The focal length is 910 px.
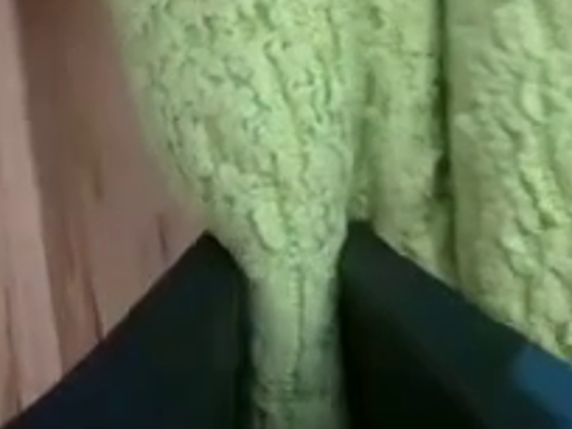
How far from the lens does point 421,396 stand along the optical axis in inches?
3.01

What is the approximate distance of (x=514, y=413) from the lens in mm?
67

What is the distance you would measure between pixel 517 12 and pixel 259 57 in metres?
0.029

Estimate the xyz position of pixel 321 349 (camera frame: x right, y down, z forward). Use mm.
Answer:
(3, 13, 92)

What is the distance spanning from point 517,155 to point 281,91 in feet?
0.087

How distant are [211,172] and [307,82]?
0.046 ft

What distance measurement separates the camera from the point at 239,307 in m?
0.088

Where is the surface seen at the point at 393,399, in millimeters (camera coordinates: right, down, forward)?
(9, 16, 84)

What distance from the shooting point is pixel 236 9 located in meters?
0.099

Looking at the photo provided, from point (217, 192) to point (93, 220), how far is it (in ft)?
0.081

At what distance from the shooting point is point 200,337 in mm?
77

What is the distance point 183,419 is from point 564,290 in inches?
2.02

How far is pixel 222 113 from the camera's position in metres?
0.097

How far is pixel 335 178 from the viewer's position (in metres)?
0.097

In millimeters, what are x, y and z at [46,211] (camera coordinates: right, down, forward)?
(-31, 0, 117)

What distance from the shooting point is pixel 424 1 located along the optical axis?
4.11 inches

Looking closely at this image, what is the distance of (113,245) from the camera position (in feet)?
0.366
